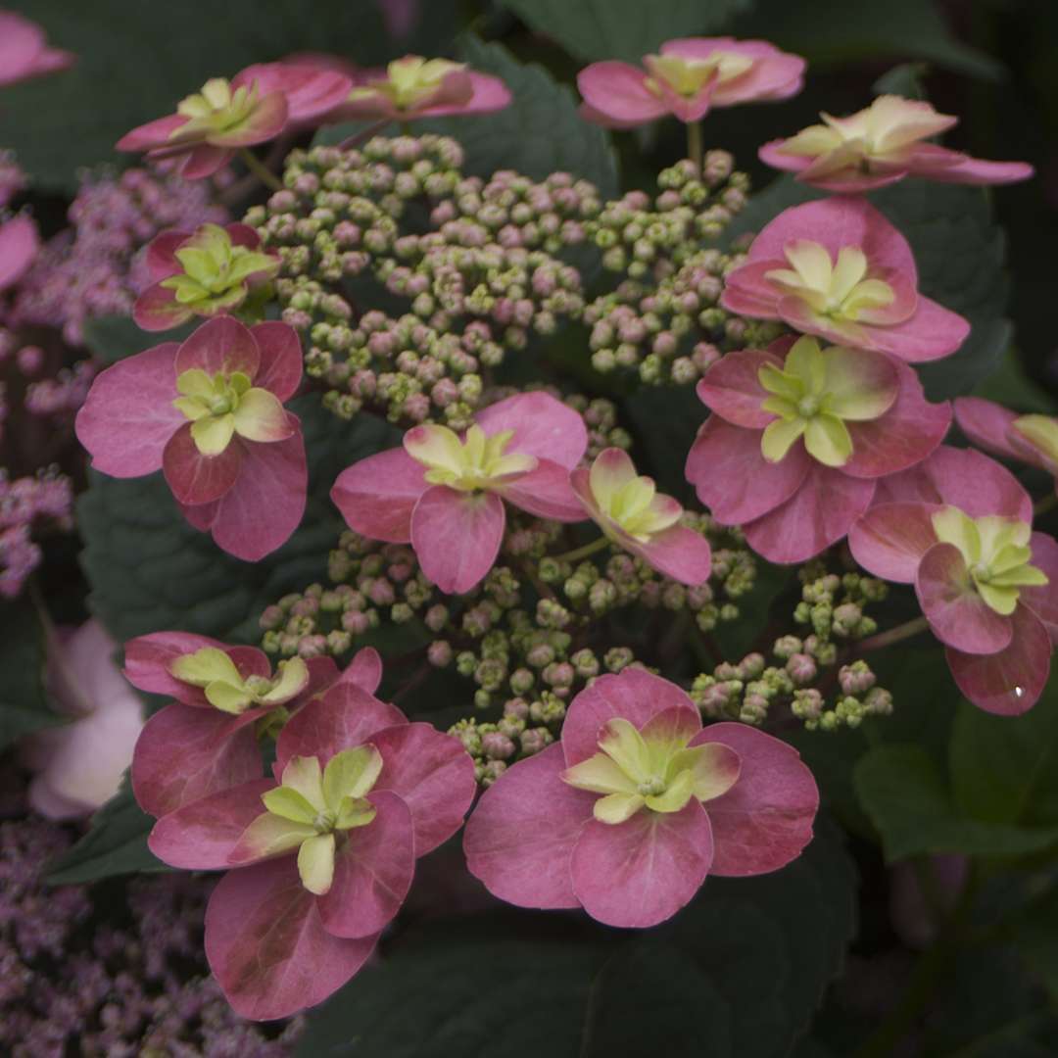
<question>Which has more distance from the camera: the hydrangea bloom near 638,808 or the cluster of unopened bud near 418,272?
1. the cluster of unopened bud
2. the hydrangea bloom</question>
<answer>1</answer>
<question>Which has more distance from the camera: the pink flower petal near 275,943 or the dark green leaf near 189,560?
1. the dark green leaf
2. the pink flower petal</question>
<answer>1</answer>
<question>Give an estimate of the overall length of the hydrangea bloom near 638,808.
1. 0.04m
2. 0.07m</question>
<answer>1</answer>
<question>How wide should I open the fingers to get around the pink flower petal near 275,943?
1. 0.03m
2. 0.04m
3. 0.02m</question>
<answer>3</answer>
